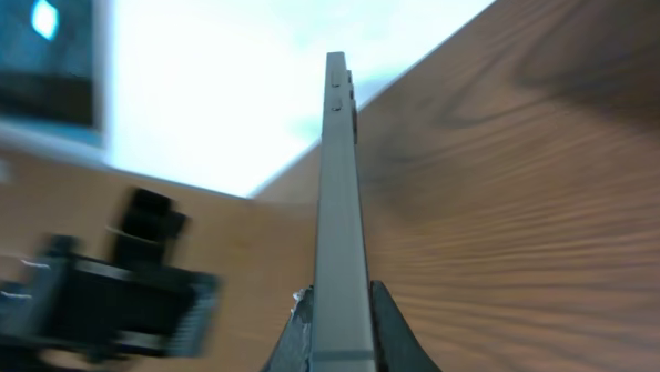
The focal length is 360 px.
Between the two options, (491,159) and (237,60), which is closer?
(491,159)

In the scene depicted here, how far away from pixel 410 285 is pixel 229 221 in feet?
2.291

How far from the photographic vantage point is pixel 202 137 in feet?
2.295

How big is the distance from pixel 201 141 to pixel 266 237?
0.839 feet

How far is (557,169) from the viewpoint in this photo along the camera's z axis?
27.8cm

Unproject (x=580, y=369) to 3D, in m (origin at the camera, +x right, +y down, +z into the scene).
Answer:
(0.163, 0.119, 0.231)

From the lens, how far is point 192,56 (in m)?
0.489

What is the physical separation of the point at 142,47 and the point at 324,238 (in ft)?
1.679

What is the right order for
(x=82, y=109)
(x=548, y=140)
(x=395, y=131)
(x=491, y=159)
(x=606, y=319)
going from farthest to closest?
(x=82, y=109) → (x=395, y=131) → (x=491, y=159) → (x=548, y=140) → (x=606, y=319)

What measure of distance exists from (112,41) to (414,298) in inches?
19.71

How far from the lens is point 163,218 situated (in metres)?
0.315

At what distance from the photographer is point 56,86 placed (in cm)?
66.0

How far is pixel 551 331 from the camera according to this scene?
0.252 metres

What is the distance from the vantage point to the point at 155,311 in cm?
28.3

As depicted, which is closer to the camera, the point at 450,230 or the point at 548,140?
the point at 548,140

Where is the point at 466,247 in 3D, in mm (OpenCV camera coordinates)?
(127, 57, 334)

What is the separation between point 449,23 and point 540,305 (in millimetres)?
308

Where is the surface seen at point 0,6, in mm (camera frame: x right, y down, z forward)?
(-466, -254, 508)

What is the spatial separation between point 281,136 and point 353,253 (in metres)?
0.613

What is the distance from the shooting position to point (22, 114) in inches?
30.07

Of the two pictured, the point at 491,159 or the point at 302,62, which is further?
the point at 302,62

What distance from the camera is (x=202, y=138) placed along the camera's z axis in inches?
27.73

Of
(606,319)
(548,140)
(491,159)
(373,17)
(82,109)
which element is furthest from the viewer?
(82,109)
